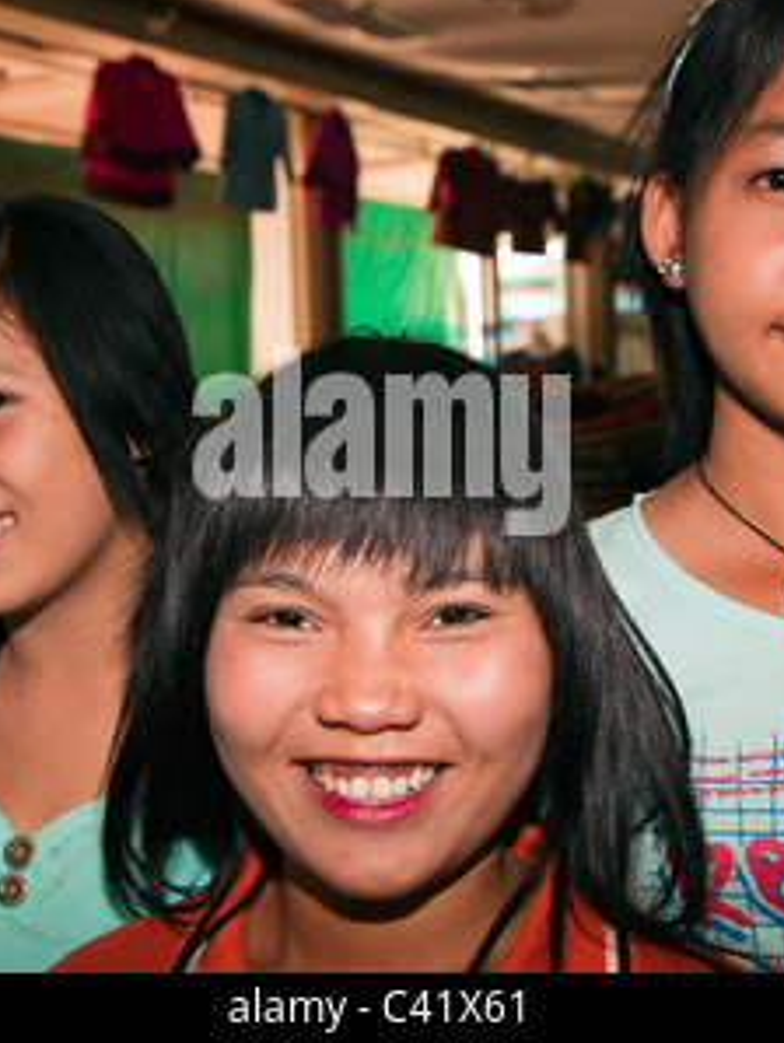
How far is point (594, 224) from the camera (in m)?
4.510
